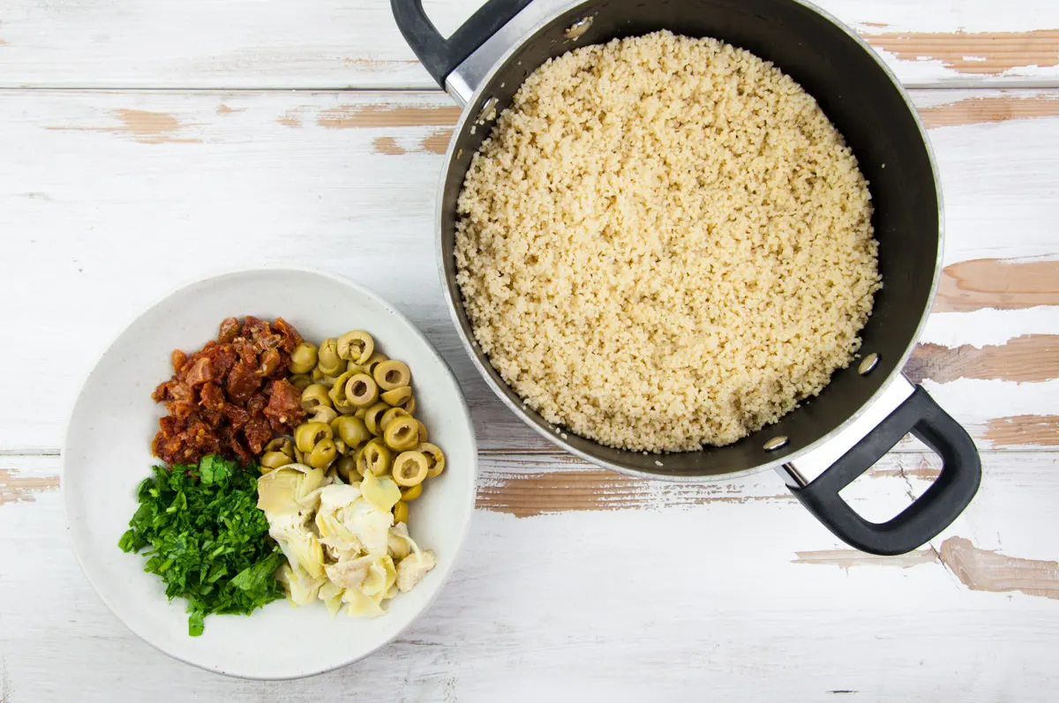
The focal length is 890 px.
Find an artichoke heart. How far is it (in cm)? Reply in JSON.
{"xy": [340, 540], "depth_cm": 43.9}
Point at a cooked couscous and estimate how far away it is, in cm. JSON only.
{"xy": [665, 244], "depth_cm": 42.4}
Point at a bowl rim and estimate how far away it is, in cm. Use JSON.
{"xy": [240, 273], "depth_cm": 44.9}
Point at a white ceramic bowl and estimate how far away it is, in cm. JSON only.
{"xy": [128, 463], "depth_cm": 46.5}
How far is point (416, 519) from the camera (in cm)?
46.7
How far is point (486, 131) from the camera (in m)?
0.432
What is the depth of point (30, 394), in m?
0.515
